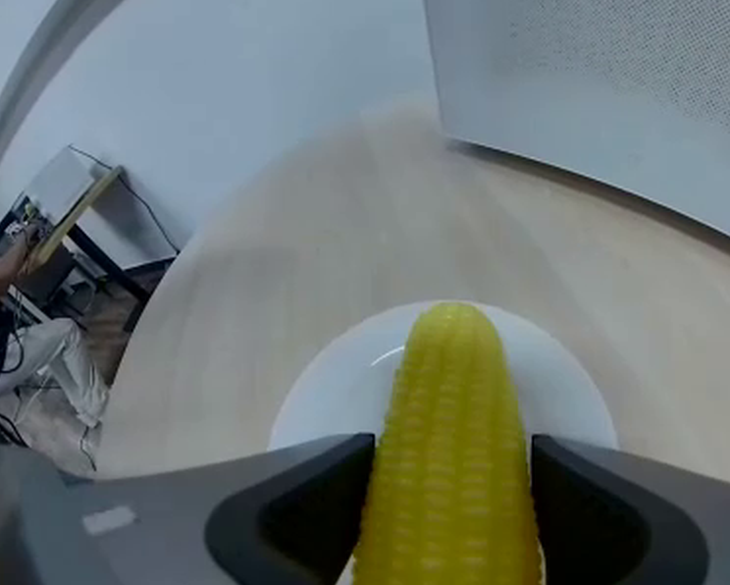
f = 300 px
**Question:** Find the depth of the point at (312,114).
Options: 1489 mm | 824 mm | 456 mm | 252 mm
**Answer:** 824 mm

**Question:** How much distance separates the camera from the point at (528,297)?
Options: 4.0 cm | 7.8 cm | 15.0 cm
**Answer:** 15.0 cm

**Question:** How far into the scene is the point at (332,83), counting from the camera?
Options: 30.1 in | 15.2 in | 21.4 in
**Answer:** 30.1 in

